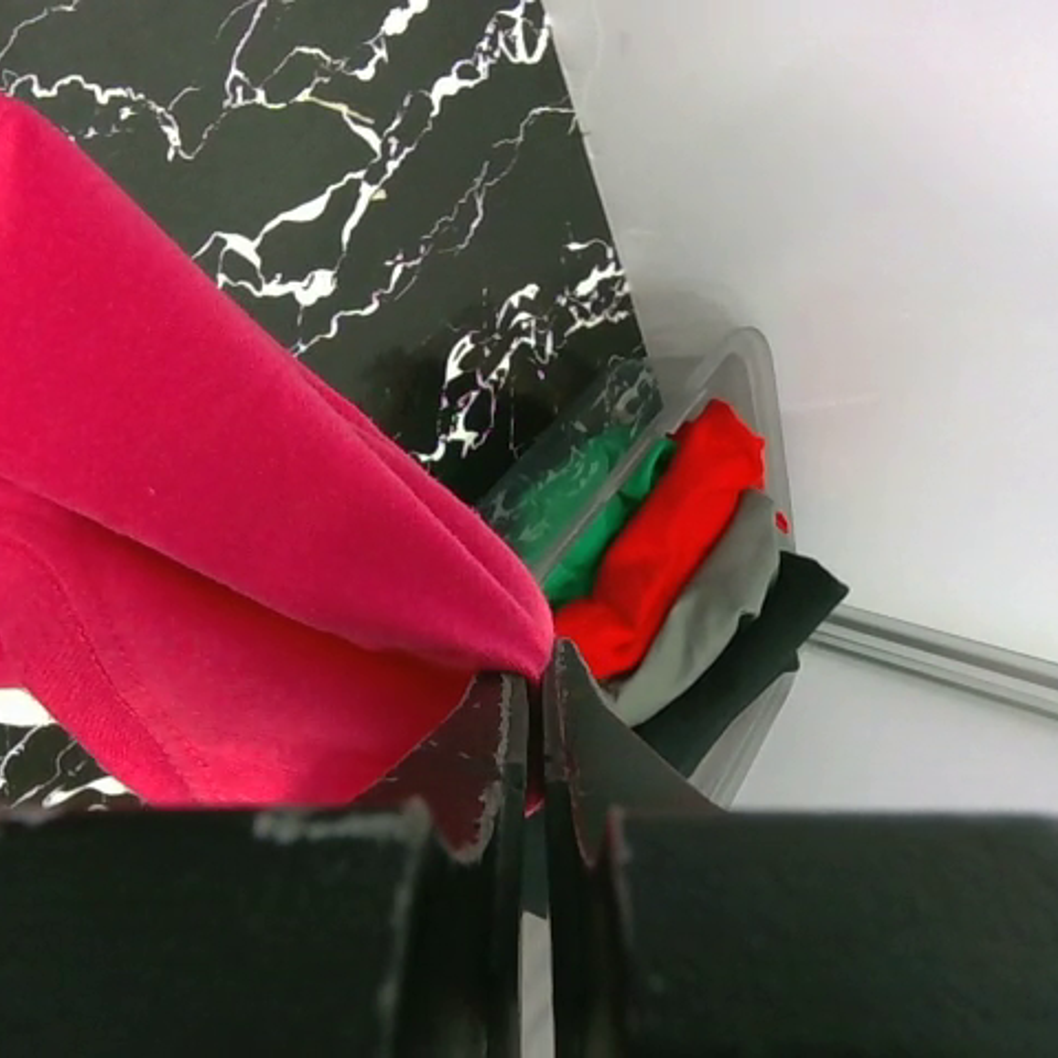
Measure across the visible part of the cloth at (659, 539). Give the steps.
Real size ~ 4.1 cm
Edges: (632, 520), (697, 565)
Apparent size = sqrt((697 - 632)**2 + (565 - 520)**2) = 79 px
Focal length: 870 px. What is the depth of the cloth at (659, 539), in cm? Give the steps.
Distance from the camera = focal length * real size / apparent size = 870 * 4.1 / 79 = 45.2 cm
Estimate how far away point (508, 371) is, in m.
0.442
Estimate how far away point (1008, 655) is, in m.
0.560
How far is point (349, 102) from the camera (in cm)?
33.2
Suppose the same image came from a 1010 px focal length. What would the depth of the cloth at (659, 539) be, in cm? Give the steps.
Distance from the camera = focal length * real size / apparent size = 1010 * 4.1 / 79 = 52.4 cm
